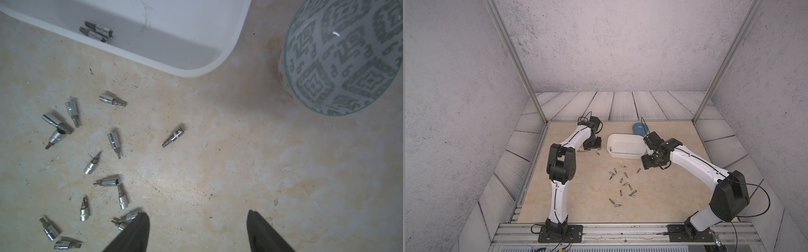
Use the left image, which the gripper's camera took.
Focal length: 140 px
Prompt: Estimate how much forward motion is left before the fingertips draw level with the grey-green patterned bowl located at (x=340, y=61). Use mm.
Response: 135mm

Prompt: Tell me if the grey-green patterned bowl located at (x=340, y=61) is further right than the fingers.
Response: Yes

